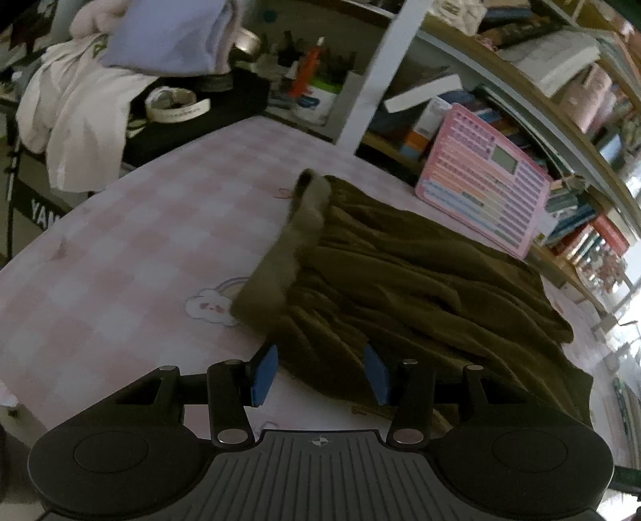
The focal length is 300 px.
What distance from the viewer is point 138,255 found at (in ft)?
0.664

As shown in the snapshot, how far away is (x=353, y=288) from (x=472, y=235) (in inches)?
15.28

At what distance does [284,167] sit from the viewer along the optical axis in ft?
1.285

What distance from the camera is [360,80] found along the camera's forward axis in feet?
1.645

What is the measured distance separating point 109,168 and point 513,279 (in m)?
0.619

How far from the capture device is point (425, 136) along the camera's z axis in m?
0.508

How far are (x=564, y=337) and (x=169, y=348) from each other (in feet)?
1.829

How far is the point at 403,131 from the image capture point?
0.550 meters

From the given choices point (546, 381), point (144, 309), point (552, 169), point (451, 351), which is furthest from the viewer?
point (552, 169)

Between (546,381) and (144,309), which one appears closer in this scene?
(144,309)

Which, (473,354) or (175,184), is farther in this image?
(175,184)

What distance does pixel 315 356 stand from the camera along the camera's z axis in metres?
0.178

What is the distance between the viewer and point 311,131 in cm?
59.3

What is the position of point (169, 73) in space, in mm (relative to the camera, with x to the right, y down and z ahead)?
(-214, -287, 310)

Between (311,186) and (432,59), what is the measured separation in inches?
24.11

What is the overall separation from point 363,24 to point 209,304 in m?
0.779

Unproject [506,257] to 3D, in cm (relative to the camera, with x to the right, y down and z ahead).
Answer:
(34.0, -3.6, 47.6)

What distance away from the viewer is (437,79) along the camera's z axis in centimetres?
42.6

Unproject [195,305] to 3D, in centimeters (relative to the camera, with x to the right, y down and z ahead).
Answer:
(-8.8, 2.1, 19.7)

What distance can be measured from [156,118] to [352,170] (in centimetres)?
32.2

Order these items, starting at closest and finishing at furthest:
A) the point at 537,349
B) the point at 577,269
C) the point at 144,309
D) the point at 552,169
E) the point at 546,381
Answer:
the point at 144,309 → the point at 546,381 → the point at 537,349 → the point at 552,169 → the point at 577,269

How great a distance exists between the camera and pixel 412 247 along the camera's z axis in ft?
0.971

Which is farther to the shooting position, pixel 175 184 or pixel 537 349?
pixel 537 349
